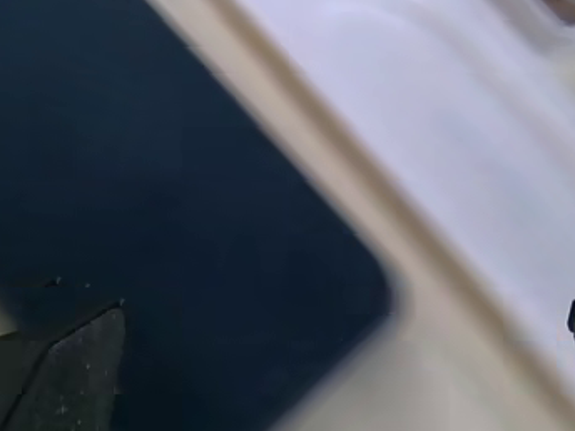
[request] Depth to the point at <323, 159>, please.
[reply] Roughly 184 millimeters.
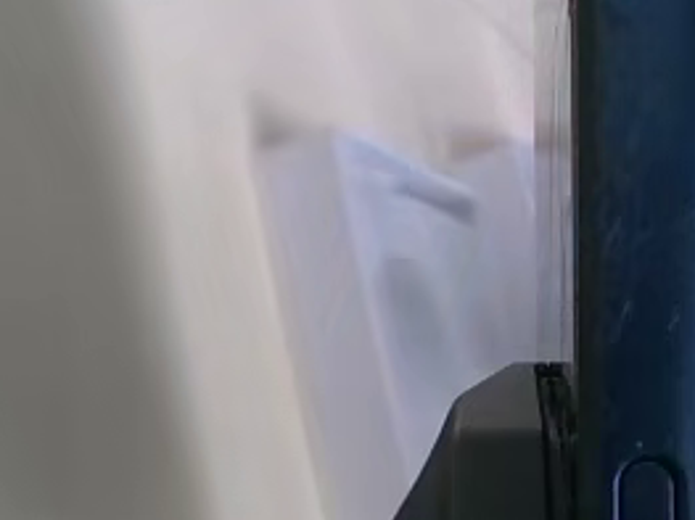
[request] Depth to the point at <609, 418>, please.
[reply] Roughly 62 millimeters.
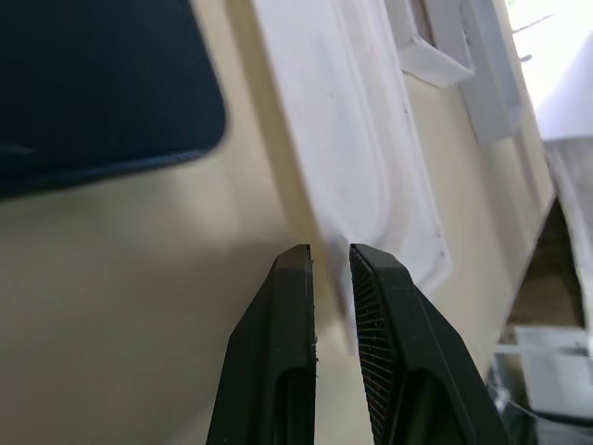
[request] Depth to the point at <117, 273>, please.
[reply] Roughly 74 millimeters.
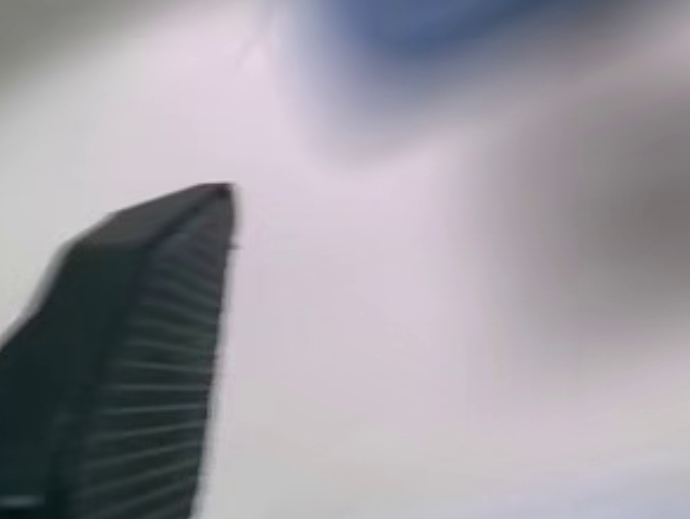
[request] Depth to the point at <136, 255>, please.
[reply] Roughly 79 millimeters.
